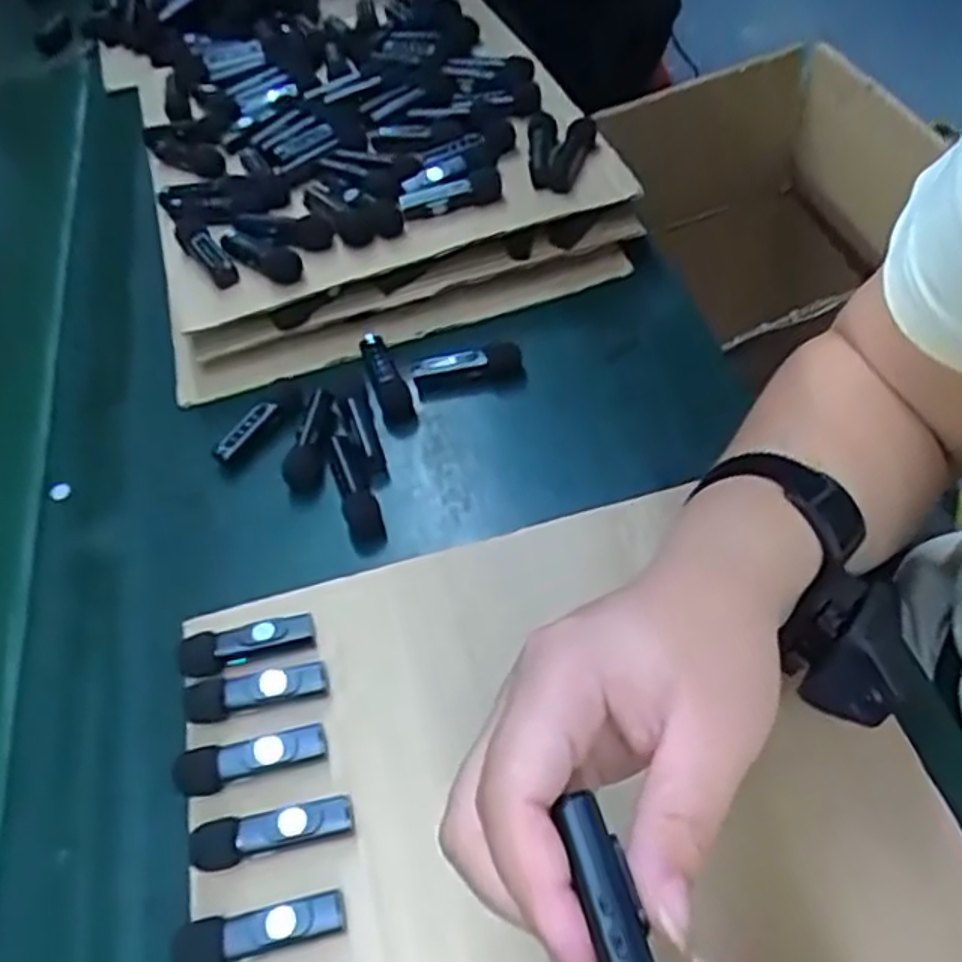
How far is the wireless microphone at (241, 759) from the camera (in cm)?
35.8
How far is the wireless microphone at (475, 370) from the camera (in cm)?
49.1
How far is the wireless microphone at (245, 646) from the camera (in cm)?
39.4
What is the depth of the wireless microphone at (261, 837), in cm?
33.8
